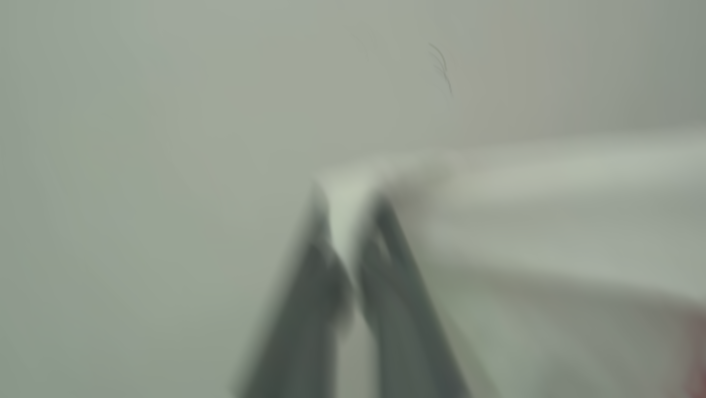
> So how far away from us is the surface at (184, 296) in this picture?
52.5 centimeters
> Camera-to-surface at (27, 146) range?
49.8 centimeters
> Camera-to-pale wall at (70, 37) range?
46.8 centimeters
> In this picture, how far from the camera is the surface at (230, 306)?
52.8 centimeters
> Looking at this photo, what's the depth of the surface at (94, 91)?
49.3 centimeters
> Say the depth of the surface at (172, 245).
51.6 centimeters
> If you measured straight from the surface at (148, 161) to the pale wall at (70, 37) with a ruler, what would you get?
15.8 centimeters
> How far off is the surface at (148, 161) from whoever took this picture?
50.4 centimeters
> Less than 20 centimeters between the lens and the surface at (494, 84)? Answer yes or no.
no
